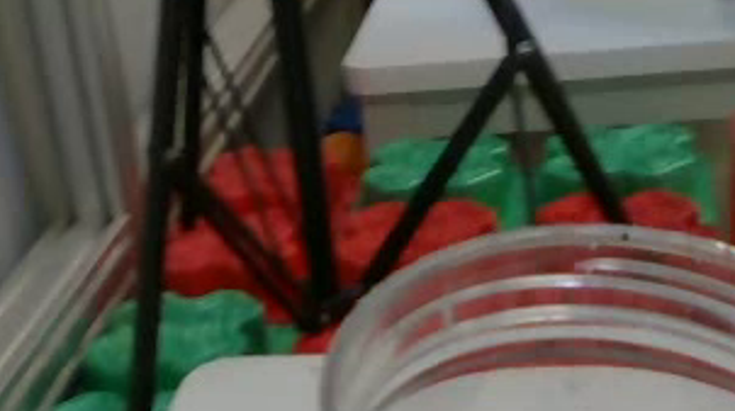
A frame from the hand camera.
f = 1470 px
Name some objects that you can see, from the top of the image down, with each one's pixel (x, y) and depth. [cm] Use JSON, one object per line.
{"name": "green plastic block", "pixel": [648, 156], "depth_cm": 122.4}
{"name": "green plastic block", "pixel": [490, 173], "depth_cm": 126.2}
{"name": "red plastic block", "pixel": [254, 181], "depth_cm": 130.3}
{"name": "red plastic block", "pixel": [648, 207], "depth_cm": 113.8}
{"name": "red plastic block", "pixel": [358, 234], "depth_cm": 117.9}
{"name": "red plastic block", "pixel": [198, 263], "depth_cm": 116.2}
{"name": "green plastic block", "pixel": [198, 331], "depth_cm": 105.4}
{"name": "green plastic block", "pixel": [278, 339], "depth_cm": 109.8}

